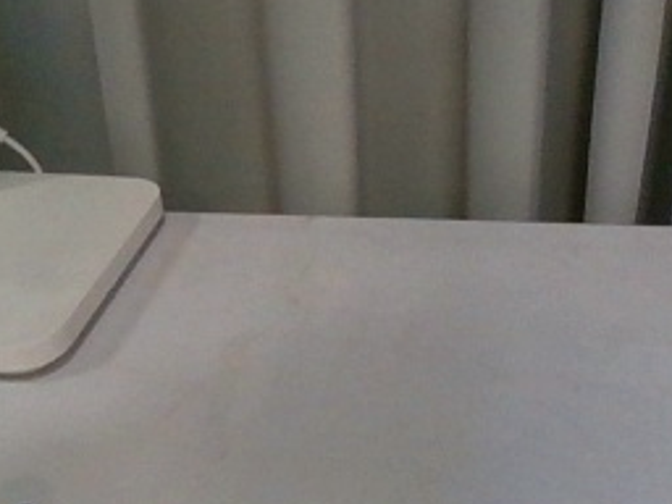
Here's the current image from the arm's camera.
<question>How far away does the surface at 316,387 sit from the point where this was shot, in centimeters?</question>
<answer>~40.8 cm</answer>
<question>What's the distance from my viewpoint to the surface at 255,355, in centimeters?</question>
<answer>~43.0 cm</answer>
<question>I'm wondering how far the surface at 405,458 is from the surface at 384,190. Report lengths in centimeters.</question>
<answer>~24.3 cm</answer>
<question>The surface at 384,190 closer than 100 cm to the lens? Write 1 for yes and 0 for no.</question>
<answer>1</answer>
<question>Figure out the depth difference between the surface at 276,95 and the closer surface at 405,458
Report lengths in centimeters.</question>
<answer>~18.8 cm</answer>
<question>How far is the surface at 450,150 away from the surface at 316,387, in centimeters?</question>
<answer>~21.4 cm</answer>
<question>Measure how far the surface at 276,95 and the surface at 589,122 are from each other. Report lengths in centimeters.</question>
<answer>~16.6 cm</answer>
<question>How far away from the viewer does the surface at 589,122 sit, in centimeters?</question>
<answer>~55.4 cm</answer>
